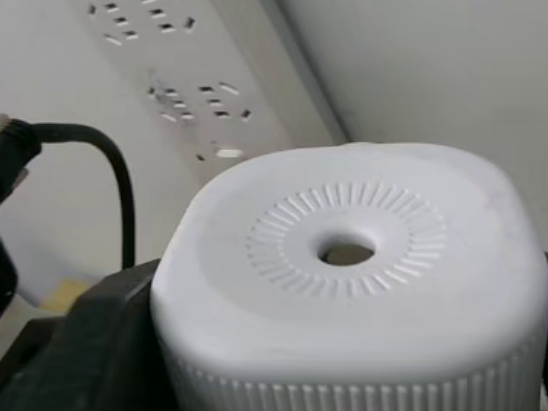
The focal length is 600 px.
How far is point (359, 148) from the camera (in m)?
0.112
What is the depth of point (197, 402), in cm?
7.9
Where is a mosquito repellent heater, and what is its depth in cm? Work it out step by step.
Position in the image: (351, 295)
Edges: (164, 347), (544, 347)
Size in the image = 544 - 164 = 380 px
Physical size ≈ 4.9 cm
Depth = focal length × physical size / size in the image = 600 × 4.9 / 380 = 7.7 cm
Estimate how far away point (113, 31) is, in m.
0.245
